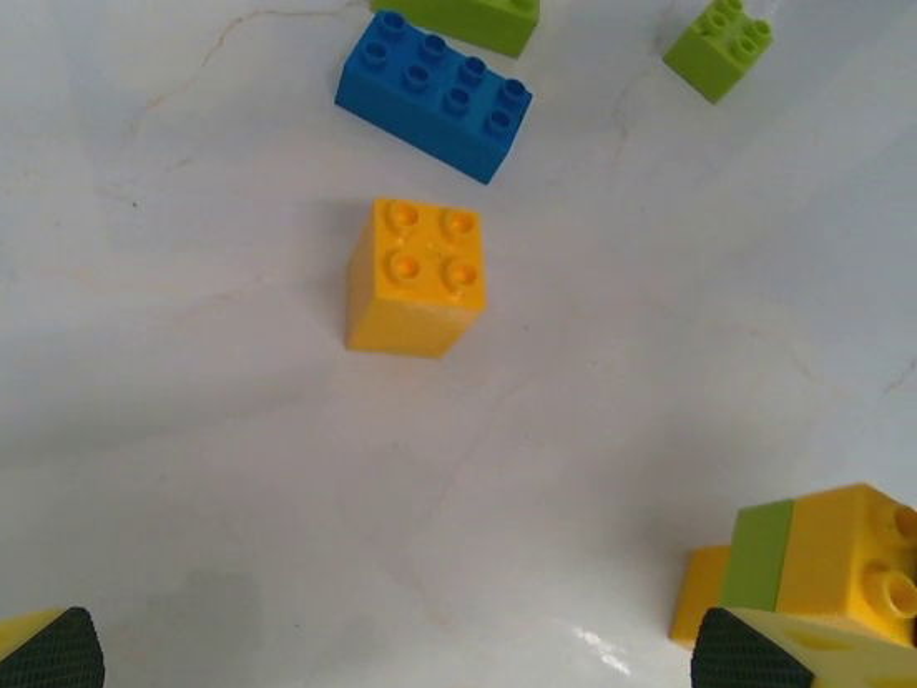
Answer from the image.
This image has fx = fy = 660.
[request] How wide does the blue brick at <431, 95> measure? Measure in cm.
[reply] 3.5 cm
[request] What would a ruler say the blue brick at <431, 95> is, lengthwise? Measure in cm.
[reply] 6.2 cm
[request] For this image, determine the depth of the blue brick at <431, 95>. Measure in cm.
[reply] 22.4 cm
[request] I'd like the distance from the camera to the lime green lego brick at <760, 530>. Measure in cm.
[reply] 17.2 cm
[request] If you stretched a string from the blue brick at <431, 95> straight to the lime green lego brick at <760, 530>, how long would it be? Measure in cm.
[reply] 17.0 cm
